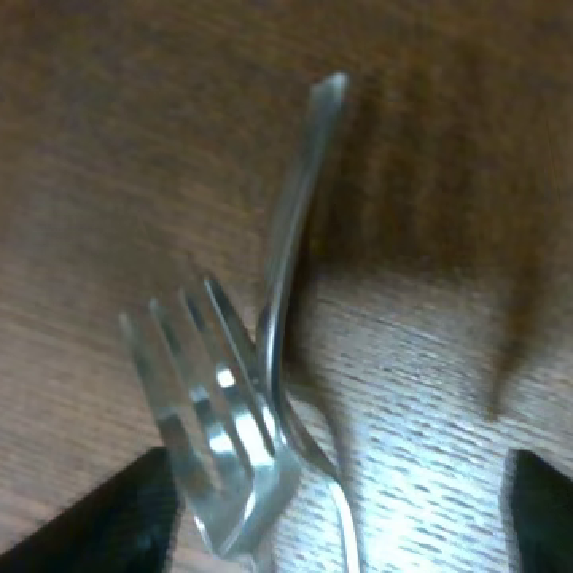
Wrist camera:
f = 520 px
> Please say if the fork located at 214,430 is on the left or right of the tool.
left
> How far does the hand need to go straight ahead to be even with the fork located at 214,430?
1.3 centimeters
